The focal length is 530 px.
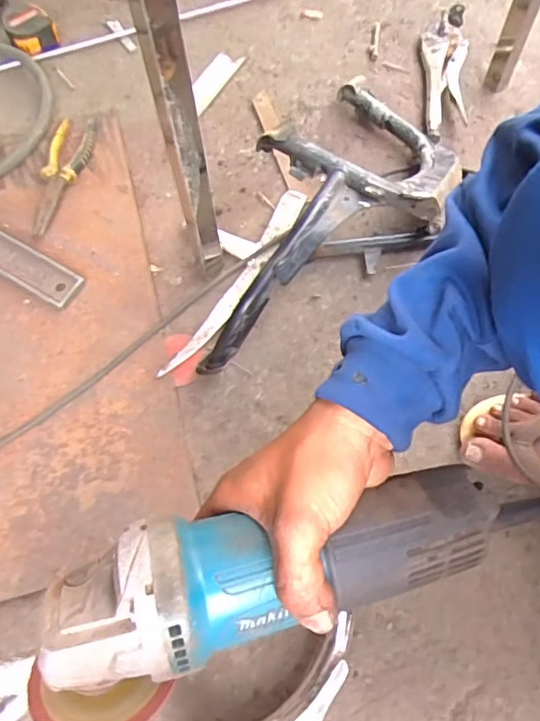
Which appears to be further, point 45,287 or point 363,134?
point 363,134

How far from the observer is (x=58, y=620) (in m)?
0.252

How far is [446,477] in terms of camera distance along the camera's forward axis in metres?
0.303

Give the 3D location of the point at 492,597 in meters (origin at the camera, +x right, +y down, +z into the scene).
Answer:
(0.200, 0.212, 0.474)

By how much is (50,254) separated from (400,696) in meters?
0.586

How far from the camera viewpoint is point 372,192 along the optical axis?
0.549 m

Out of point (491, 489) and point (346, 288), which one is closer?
point (491, 489)

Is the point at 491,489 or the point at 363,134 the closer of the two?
the point at 491,489

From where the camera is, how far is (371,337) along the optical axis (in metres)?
0.275

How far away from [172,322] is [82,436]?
0.155 m

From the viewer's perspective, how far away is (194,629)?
24.4 centimetres

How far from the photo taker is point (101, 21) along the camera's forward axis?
0.783m

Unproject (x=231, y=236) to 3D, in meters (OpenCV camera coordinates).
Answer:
(-0.045, -0.146, 0.626)

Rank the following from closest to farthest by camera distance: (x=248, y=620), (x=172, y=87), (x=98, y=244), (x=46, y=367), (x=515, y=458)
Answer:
(x=248, y=620), (x=172, y=87), (x=515, y=458), (x=46, y=367), (x=98, y=244)

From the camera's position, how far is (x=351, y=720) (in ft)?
1.447

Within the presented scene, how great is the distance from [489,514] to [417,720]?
26.7 centimetres

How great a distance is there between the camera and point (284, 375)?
570 mm

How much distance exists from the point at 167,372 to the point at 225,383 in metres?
0.063

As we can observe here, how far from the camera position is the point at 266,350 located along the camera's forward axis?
584 millimetres

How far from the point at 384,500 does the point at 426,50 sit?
0.698 m

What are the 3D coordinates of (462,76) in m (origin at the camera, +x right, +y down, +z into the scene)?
(0.262, -0.386, 0.720)

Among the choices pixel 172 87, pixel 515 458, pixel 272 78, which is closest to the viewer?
pixel 172 87

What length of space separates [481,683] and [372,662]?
92 mm
